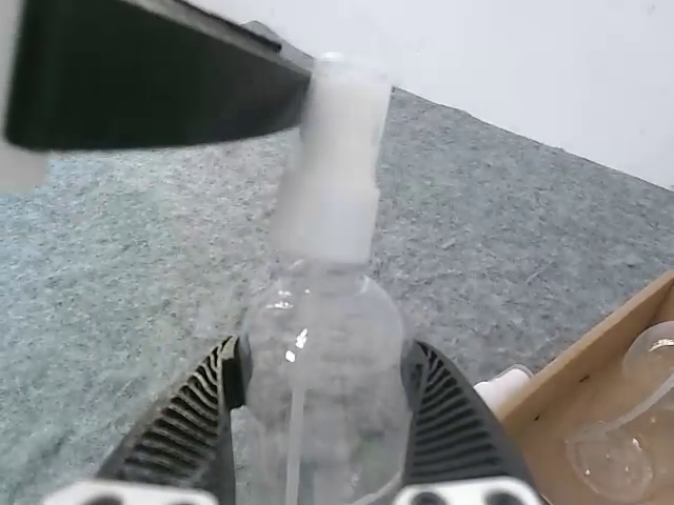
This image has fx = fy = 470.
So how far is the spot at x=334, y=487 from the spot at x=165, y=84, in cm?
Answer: I'd say 11.1 centimetres.
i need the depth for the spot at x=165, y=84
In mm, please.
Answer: The depth is 64 millimetres.
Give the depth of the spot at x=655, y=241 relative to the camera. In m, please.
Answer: Close to 0.364 metres.
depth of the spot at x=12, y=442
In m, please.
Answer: Roughly 0.241 metres from the viewpoint.
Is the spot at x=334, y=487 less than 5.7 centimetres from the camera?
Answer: No
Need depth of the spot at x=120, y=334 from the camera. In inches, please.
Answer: Roughly 11.5 inches.
